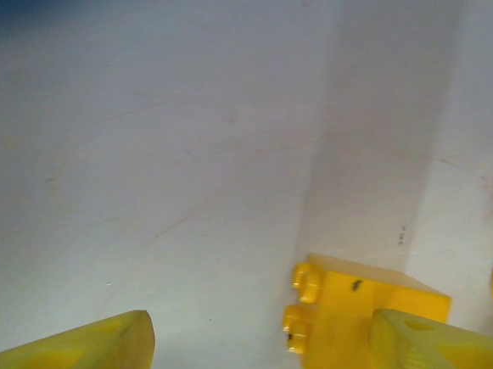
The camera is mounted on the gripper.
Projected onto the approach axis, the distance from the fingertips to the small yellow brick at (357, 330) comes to 0.006 m.
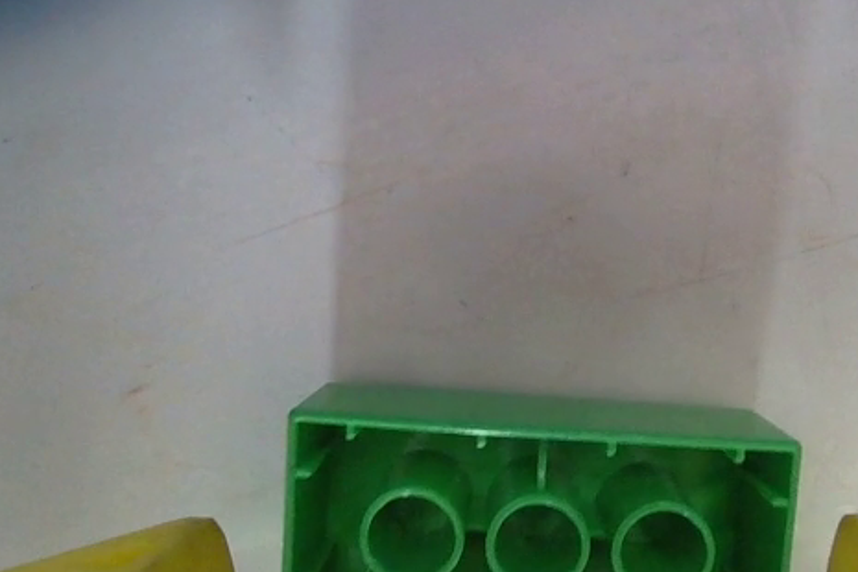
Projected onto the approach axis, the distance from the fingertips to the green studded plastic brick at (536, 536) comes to 0.007 m.
